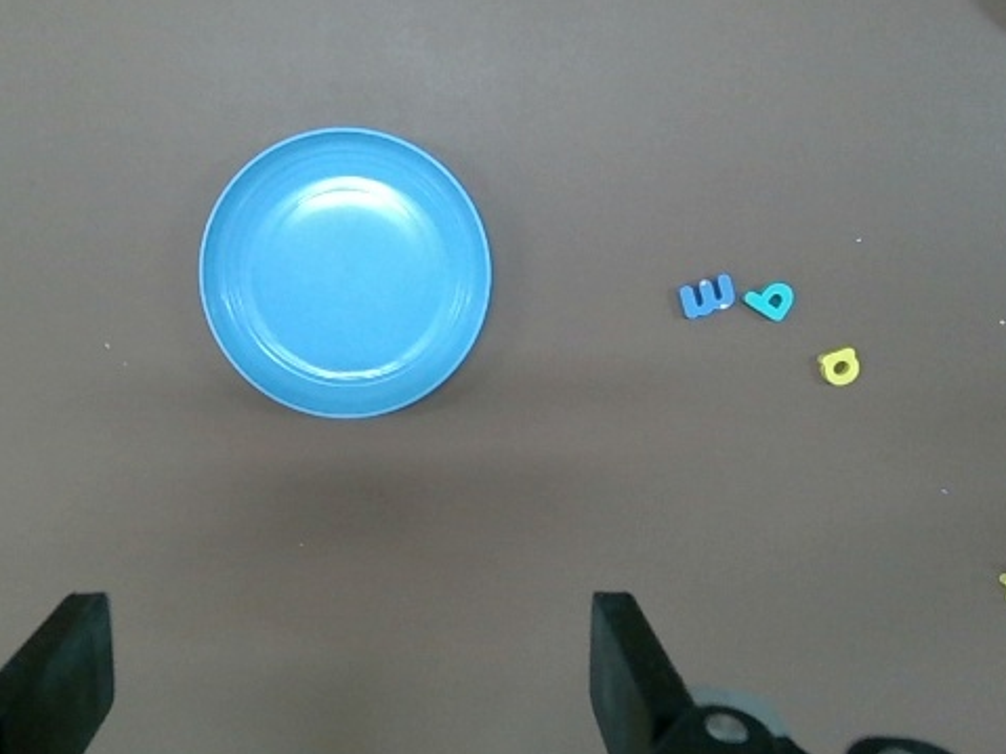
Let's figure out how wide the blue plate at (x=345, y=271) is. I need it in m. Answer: Approximately 0.197 m
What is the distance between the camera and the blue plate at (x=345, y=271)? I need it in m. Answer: Approximately 0.566 m
